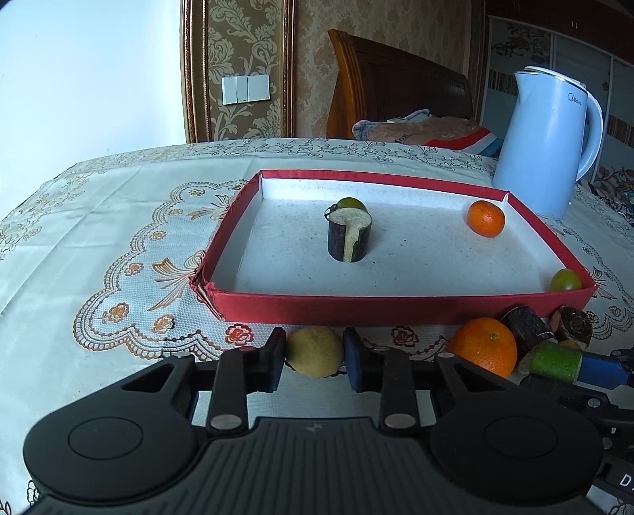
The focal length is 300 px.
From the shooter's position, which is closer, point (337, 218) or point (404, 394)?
point (404, 394)

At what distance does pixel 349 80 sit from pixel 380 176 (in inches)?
36.49

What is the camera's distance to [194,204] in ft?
1.057

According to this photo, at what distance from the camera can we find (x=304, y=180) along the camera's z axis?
1.031 feet

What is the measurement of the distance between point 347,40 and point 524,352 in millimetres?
1262

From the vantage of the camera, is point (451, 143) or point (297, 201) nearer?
point (297, 201)

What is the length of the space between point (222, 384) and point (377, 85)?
4.494 feet

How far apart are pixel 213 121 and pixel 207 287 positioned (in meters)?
0.794

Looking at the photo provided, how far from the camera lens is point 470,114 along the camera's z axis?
2.158 meters

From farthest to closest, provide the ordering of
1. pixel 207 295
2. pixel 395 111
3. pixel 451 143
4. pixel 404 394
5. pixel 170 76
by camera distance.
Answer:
1. pixel 395 111
2. pixel 451 143
3. pixel 170 76
4. pixel 207 295
5. pixel 404 394

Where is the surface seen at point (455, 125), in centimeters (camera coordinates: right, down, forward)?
(79.8, -77.8, 140.5)

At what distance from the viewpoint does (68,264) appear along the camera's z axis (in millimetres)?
220

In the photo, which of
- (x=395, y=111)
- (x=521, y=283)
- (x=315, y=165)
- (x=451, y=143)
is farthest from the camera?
(x=395, y=111)

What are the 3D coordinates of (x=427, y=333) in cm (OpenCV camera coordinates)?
(7.4, 4.5, 18.0)

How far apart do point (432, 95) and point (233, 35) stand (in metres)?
1.360

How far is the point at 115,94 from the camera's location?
572 millimetres

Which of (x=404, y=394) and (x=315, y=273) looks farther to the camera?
(x=315, y=273)

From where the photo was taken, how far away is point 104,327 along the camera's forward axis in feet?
0.556

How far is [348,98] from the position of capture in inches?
40.98

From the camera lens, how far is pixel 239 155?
471mm

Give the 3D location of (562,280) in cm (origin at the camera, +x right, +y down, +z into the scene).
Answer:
(21.3, 1.4, 18.7)

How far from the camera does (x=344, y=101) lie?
1.060 m

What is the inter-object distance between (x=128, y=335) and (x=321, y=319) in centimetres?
13.0
